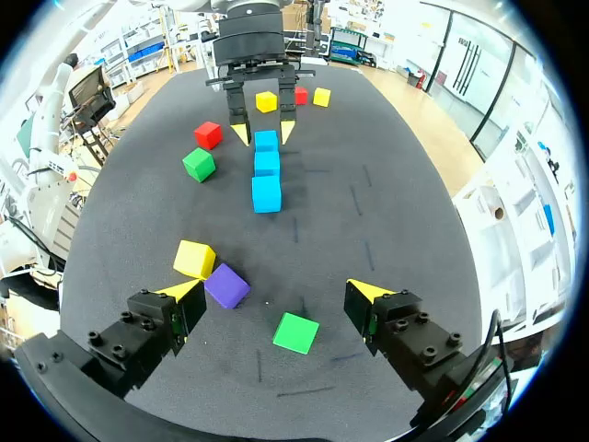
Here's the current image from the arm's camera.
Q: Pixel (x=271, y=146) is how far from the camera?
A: 24.8 centimetres
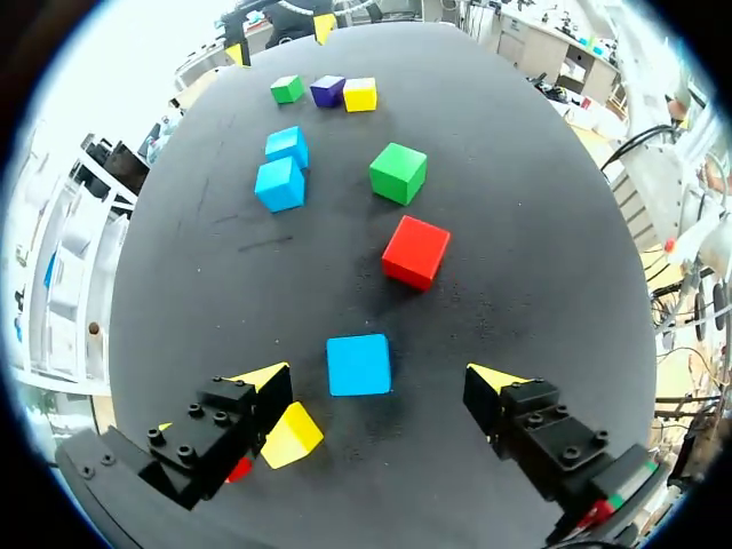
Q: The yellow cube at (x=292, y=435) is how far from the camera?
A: 10.6 centimetres
